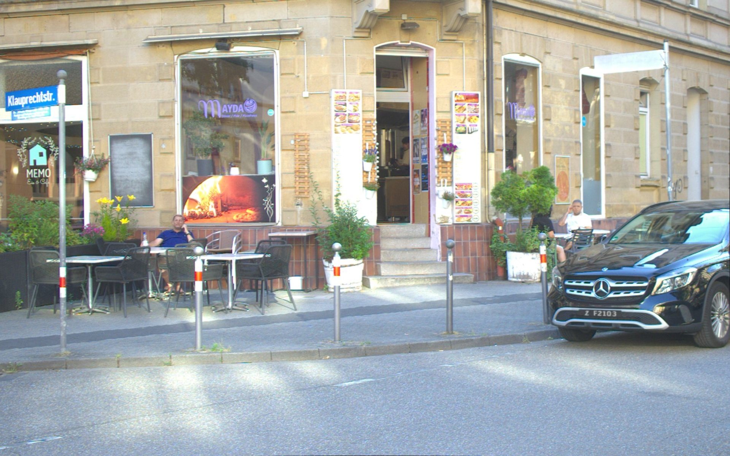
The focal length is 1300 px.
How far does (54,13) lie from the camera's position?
2165cm

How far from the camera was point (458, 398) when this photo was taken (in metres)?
10.3

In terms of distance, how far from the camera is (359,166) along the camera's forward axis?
66.5 feet

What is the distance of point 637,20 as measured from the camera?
1019 inches

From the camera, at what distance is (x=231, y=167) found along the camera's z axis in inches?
954

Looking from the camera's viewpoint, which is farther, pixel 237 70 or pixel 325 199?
pixel 237 70

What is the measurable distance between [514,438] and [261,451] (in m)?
1.63

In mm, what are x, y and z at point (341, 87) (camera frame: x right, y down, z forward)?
(-331, -2100, 20282)

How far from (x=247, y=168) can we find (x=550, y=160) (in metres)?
5.56

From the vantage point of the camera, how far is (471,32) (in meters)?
20.7

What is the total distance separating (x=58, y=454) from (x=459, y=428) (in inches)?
104

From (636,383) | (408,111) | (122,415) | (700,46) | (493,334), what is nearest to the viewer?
(122,415)

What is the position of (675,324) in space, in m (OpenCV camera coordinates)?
(3.07, 0.99, 12.79)

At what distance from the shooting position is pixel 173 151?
831 inches

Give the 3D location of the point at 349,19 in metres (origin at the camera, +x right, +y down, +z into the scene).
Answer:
(-0.20, -3.15, 20.27)

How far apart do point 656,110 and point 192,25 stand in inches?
436

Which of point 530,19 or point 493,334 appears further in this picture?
point 530,19

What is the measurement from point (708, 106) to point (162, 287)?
1594cm

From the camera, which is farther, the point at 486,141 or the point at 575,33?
the point at 575,33

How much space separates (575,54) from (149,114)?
782 cm

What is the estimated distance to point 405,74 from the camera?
25805mm

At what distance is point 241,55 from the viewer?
68.1 ft

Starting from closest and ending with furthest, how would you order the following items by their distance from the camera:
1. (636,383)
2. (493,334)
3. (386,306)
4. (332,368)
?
(636,383) → (332,368) → (493,334) → (386,306)
